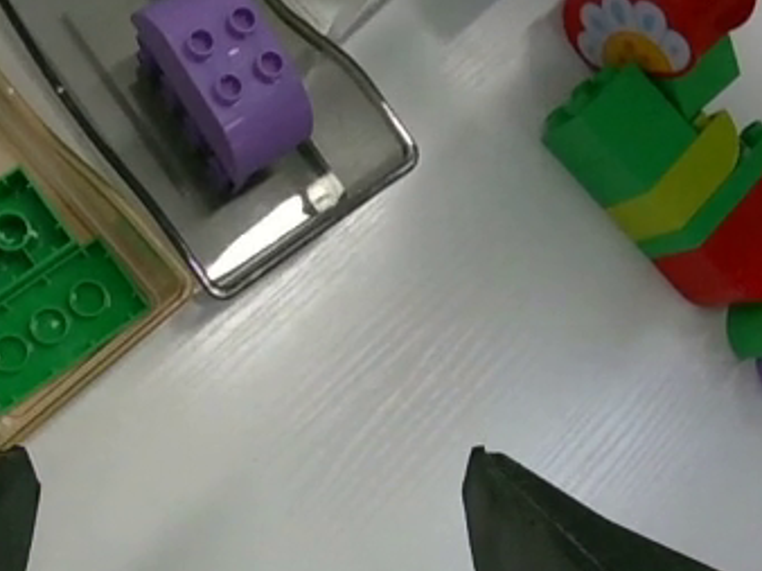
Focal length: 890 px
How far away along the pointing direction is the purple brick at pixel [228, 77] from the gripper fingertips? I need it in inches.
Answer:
6.3in.
